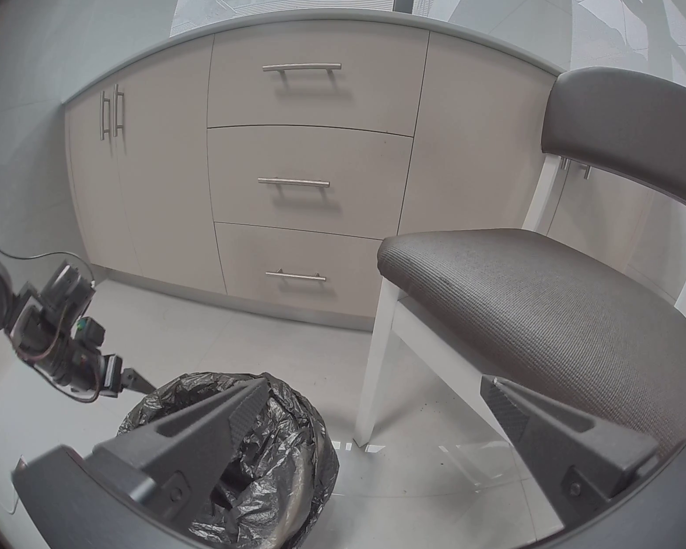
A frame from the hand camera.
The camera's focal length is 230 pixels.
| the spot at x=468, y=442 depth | 397 mm |
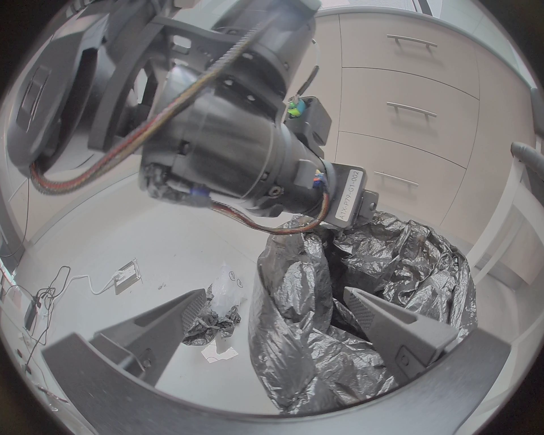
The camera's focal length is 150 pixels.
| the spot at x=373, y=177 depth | 445 mm |
